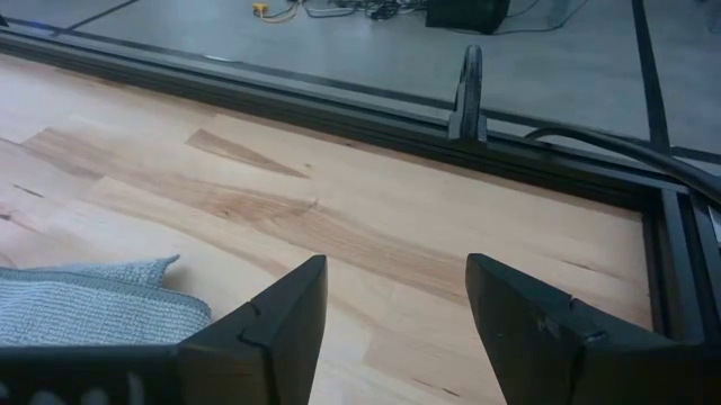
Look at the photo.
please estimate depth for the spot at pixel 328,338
16 centimeters
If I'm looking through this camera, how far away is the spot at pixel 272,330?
6 centimeters
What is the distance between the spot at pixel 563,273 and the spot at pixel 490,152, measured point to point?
8 centimeters
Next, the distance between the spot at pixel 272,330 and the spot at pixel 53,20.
389 centimeters
